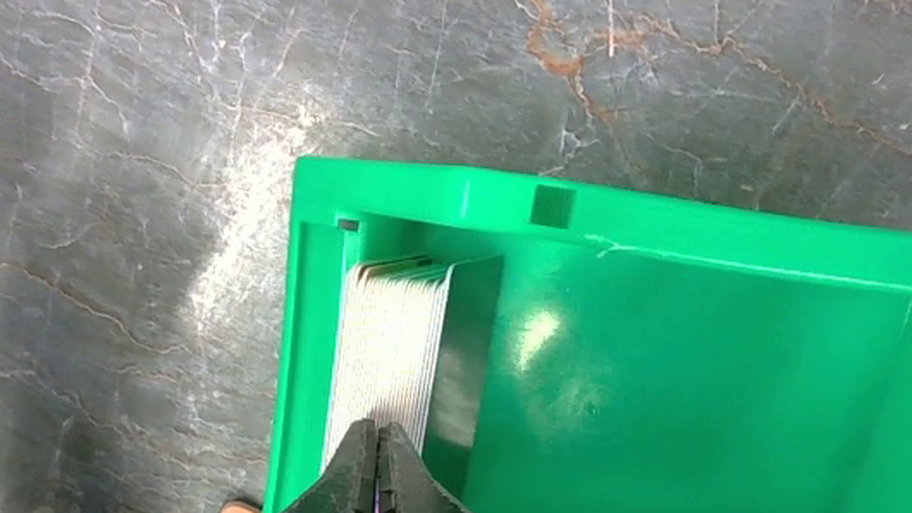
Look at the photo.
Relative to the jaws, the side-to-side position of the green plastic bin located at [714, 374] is 10 centimeters to the right.
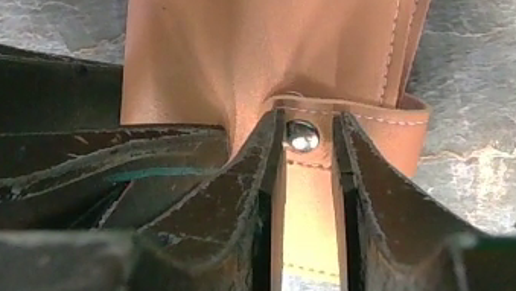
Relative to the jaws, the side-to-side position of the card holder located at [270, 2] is 1 centimeter to the left.
